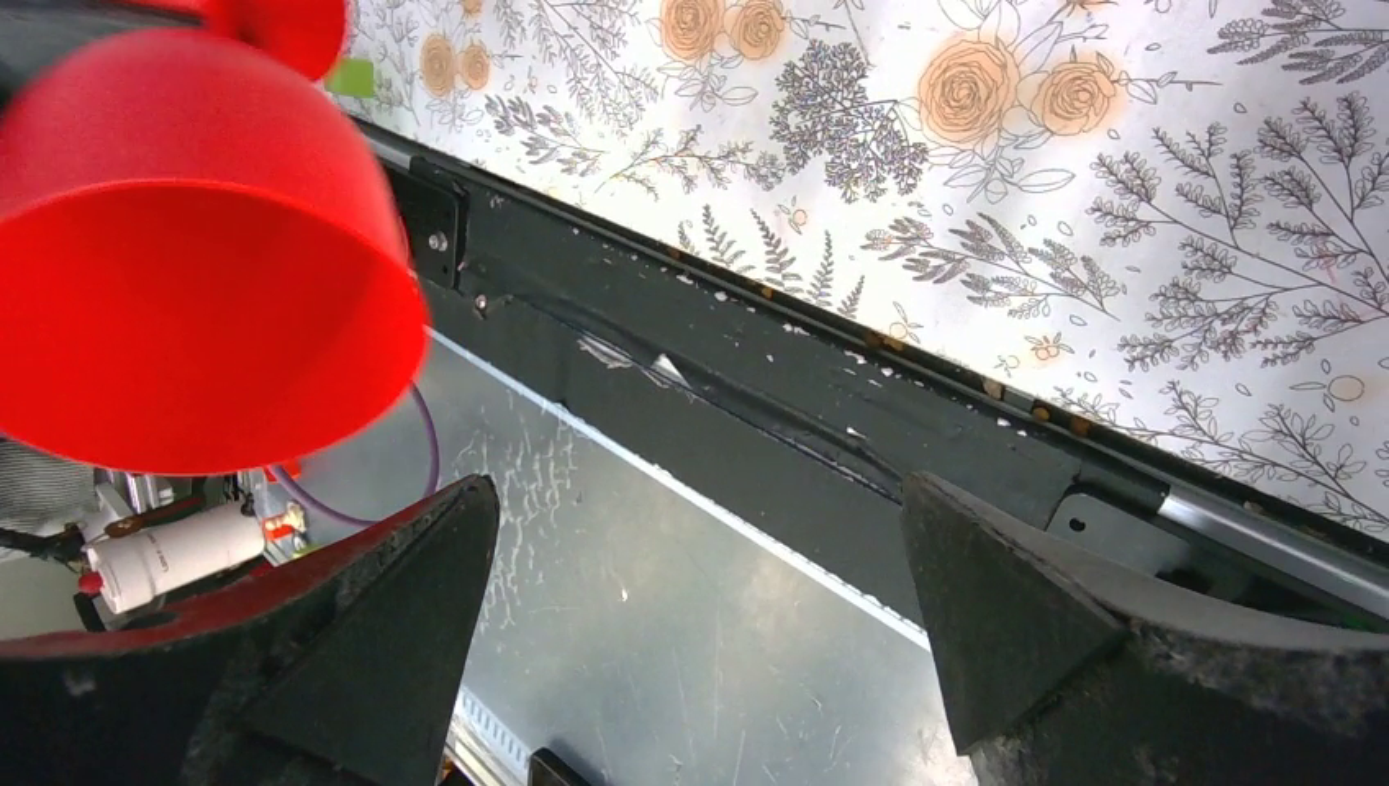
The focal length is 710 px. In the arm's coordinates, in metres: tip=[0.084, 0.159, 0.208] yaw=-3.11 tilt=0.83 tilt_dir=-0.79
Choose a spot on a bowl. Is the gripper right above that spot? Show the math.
Bowl: pixel (180, 246)
Where the gripper would land: (986, 327)
Error right in the picture ~ -0.122 m
Error up in the picture ~ 0.049 m
Picture right, in the arm's axes = (cos(yaw), sin(yaw)) = (cos(-3.11), sin(-3.11)) = (-1.000, -0.032)
Picture up, in the arm's axes = (-sin(yaw), cos(yaw)) = (0.032, -1.000)
Move = error right * picture right + error up * picture up = -0.122 * (-1.000, -0.032) + 0.049 * (0.032, -1.000) = (0.124, -0.045) m
Target = tip + move = (0.084, 0.159) + (0.124, -0.045) = (0.208, 0.114) m
Length of the move = sqrt(0.124**2 + (-0.045)**2) = 0.132 m
Lined up (within 0.02 m)? 0.132 >= 0.02, so no
